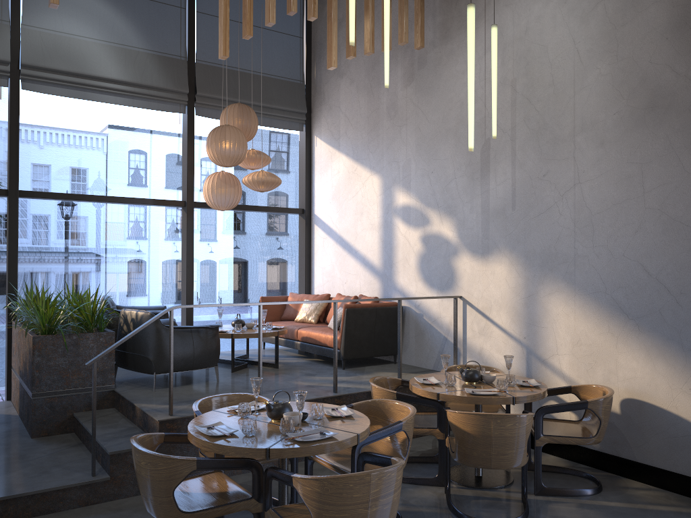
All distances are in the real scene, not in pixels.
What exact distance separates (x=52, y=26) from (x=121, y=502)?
5.59 metres

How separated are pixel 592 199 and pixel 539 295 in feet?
3.29

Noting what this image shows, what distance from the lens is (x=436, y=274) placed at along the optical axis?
673 centimetres

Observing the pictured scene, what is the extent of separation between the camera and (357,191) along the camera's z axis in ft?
26.3

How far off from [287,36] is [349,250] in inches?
133

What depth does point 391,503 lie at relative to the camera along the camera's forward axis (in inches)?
112

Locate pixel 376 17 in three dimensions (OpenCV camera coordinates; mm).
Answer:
(403, -3102, 7694)

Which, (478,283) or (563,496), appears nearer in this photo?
(563,496)

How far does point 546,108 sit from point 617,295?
1.83 metres

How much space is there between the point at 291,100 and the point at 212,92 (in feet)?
4.09

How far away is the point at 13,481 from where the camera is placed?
4208mm

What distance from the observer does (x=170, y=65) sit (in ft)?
25.7

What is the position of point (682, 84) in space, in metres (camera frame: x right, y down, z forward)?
(2.54, -1.31, 4.51)

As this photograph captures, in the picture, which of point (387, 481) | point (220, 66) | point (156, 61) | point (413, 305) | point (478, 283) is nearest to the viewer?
point (387, 481)

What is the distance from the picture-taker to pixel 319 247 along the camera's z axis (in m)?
8.80

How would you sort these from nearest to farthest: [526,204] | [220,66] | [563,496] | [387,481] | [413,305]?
[387,481] → [563,496] → [526,204] → [413,305] → [220,66]

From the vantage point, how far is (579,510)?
4186 mm

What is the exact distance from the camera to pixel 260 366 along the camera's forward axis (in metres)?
5.06

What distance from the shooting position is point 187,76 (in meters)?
7.95

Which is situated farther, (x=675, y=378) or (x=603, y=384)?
(x=603, y=384)

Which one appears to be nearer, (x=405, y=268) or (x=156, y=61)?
(x=405, y=268)

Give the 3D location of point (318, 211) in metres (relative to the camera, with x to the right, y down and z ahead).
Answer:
(-0.40, -0.70, 8.85)

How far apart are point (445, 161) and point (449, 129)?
1.14ft
